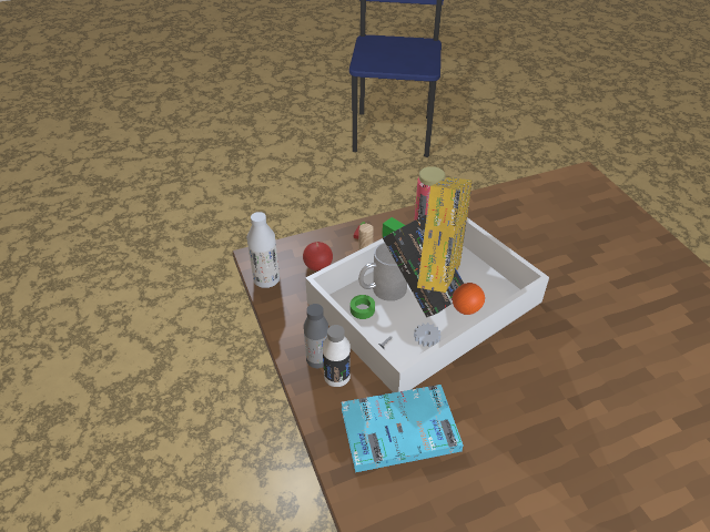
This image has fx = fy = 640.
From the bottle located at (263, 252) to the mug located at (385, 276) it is 0.25m.
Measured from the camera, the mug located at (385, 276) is 1.30m away.
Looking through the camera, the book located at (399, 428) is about 1.11m away.
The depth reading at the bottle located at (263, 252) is 1.31m.
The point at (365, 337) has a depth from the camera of 1.18m.
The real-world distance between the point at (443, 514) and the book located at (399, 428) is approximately 0.16m.
